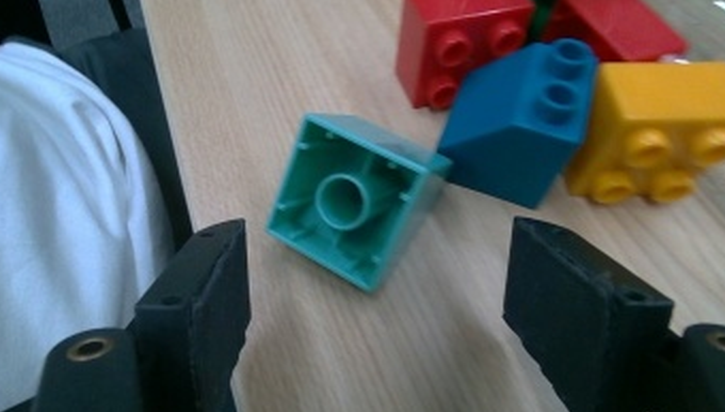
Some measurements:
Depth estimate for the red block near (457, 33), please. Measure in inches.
5.1 in
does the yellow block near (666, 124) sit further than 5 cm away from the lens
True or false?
true
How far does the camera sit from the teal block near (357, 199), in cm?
11.4 cm
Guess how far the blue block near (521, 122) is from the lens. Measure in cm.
11.2 cm
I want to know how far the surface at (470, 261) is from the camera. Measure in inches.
4.8 in
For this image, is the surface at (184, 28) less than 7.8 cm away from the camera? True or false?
false
